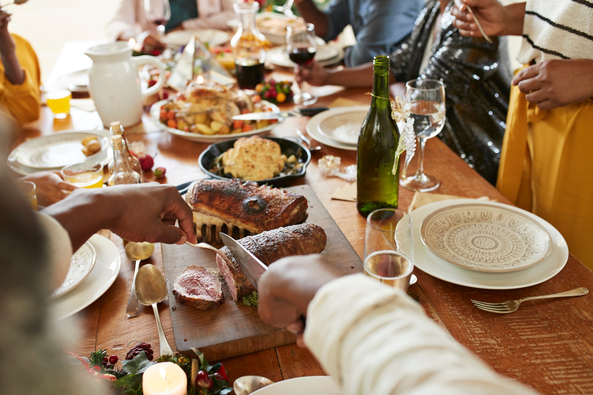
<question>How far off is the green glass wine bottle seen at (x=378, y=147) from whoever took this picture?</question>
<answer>115.7 cm</answer>
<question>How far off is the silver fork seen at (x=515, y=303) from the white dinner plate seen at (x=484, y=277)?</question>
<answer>6.3 cm</answer>
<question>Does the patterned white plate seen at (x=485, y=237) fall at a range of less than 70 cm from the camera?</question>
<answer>no</answer>
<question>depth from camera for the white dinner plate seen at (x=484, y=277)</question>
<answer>97.9 cm</answer>
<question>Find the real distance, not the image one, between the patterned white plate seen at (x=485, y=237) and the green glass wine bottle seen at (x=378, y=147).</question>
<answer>25.5 cm</answer>
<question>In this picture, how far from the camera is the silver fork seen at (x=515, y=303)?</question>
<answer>93.9 cm</answer>
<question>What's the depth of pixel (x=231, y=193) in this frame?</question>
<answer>115.9 cm</answer>
